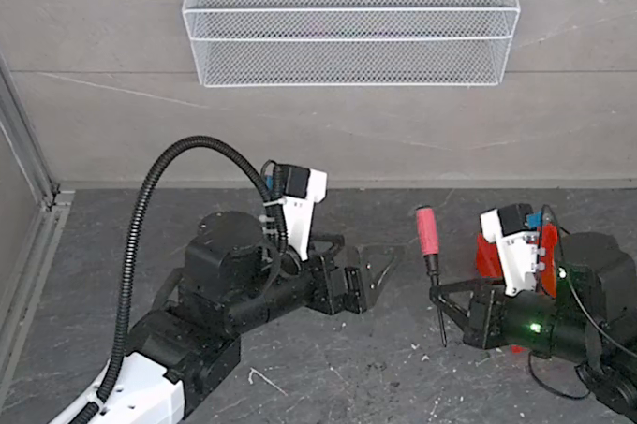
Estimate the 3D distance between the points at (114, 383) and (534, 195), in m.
0.904
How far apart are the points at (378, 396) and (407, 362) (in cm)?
6.9
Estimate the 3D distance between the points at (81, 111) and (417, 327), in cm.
66.0
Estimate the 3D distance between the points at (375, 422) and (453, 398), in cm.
11.8
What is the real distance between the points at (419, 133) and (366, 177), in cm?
14.6
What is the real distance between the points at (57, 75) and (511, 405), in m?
0.861
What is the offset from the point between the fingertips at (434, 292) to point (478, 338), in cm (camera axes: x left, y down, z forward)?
-3.1, 3.9, -9.5
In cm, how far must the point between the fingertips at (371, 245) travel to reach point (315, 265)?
10.8
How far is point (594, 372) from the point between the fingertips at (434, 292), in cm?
22.3
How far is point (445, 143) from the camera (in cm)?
120.1
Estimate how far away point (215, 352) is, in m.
0.579
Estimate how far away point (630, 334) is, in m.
0.611
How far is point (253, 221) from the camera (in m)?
0.597
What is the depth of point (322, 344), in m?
1.025
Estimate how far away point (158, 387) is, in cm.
53.1
